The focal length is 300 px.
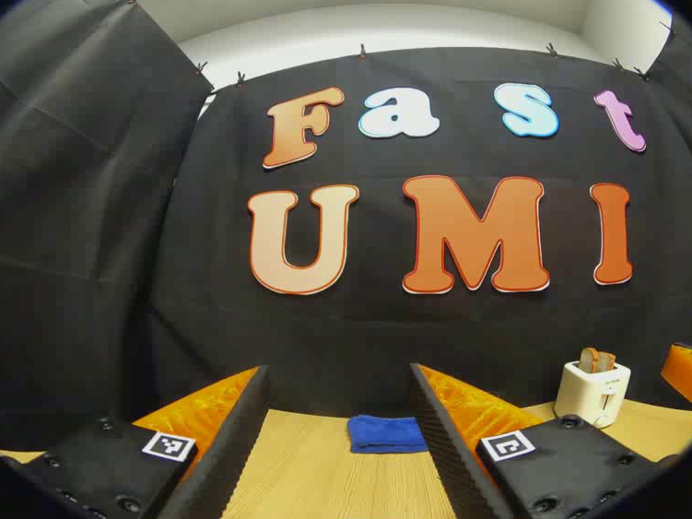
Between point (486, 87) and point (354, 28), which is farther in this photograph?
point (354, 28)

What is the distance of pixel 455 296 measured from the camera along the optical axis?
0.683 m

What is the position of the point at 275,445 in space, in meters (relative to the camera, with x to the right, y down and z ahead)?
(-0.155, 0.489, 0.537)

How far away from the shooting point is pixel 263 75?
1.058 meters

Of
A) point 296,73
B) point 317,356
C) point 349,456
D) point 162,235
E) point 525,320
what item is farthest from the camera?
point 296,73

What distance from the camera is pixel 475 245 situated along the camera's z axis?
686 millimetres

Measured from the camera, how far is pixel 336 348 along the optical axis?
73.3 cm

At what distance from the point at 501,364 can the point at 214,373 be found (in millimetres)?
824

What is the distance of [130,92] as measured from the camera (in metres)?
0.625

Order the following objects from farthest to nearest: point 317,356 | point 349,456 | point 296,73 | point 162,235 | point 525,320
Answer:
1. point 296,73
2. point 162,235
3. point 317,356
4. point 525,320
5. point 349,456

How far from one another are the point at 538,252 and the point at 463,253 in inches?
8.26

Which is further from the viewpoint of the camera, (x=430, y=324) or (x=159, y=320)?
(x=159, y=320)

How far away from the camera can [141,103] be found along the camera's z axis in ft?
2.255

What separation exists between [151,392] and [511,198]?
1.272m

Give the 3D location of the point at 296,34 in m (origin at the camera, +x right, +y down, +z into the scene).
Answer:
(-0.263, -1.387, 1.143)

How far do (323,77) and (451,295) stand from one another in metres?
1.000

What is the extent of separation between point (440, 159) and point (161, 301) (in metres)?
0.999

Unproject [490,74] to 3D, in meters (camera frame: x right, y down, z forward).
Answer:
(0.531, -0.742, 0.764)

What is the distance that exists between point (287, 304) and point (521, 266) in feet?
2.050

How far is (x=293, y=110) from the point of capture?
942 mm

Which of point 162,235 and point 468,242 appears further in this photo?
point 162,235

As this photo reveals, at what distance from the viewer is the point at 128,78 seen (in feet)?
1.963

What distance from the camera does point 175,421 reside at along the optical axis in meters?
0.078
